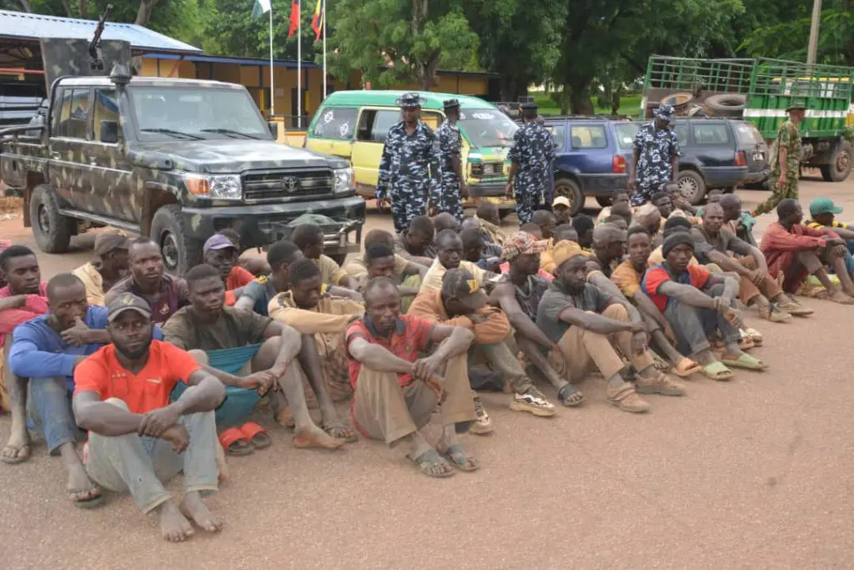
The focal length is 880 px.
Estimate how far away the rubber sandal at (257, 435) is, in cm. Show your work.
Edges: (247, 421), (265, 447)
Real size ≈ 17.4 cm
Apparent size = √((265 - 247)² + (447 - 421)²) = 32 px
Distance = focal length × real size / apparent size = 880 × 17.4 / 32 = 478.5 cm
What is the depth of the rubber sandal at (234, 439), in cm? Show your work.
Edges: (220, 442), (252, 442)
Real size ≈ 17.3 cm
Apparent size = 252 - 220 = 32 px
Distance = focal length × real size / apparent size = 880 × 17.3 / 32 = 475.8 cm
